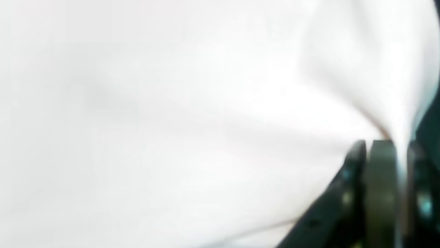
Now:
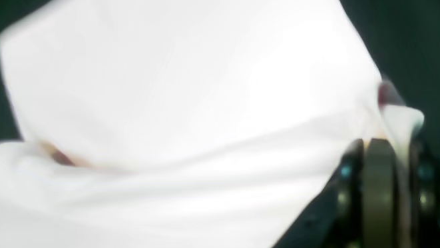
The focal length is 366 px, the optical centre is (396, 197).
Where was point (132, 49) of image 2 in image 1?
out of view
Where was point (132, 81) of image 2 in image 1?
out of view
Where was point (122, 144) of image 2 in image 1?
out of view
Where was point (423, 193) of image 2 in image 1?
on the gripper
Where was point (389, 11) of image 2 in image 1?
out of view
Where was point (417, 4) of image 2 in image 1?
out of view
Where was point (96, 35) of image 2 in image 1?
out of view
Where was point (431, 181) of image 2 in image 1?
on the gripper
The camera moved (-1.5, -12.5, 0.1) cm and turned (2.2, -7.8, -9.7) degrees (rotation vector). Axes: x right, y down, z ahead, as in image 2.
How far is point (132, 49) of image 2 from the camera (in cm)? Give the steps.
In image 1: out of view, so can't triangulate
Estimated depth ~ 16.4 cm
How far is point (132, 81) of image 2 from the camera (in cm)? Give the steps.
In image 1: out of view, so can't triangulate
Estimated depth ~ 16.4 cm
